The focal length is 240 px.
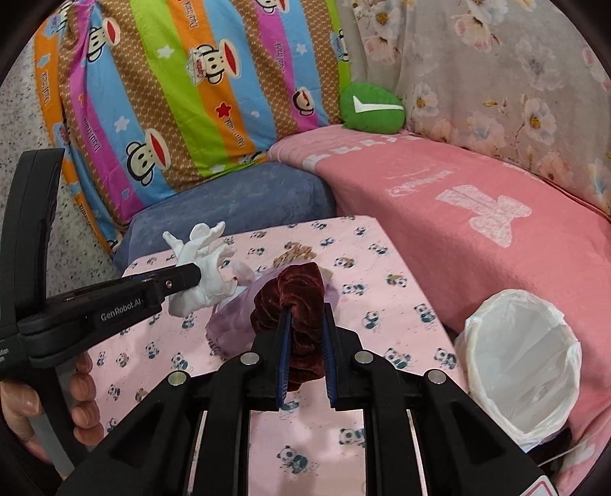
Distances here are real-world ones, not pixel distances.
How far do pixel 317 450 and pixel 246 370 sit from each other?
0.216 metres

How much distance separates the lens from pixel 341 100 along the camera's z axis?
104.0 centimetres

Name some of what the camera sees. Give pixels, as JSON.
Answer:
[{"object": "bin", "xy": [523, 363]}]

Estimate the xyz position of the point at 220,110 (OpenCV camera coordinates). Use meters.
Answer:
(-0.342, -0.580, 0.763)

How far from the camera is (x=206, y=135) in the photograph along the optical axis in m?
0.789

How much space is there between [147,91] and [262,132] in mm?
546

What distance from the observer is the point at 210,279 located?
17.1cm

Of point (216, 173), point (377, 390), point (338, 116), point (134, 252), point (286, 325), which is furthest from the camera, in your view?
point (338, 116)

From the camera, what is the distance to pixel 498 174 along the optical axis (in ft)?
1.884

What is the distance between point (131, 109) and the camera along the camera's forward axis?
55.4 centimetres

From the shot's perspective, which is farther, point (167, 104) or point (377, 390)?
point (167, 104)

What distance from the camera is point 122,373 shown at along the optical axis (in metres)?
0.275

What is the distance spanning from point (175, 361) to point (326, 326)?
0.317 m

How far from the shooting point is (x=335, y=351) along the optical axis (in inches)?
3.21

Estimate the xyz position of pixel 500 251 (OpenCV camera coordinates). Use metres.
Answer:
(0.356, -0.011, 0.328)

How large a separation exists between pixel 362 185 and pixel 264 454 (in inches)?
24.16

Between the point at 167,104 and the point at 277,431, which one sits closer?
the point at 277,431

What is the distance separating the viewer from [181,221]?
65.0 cm
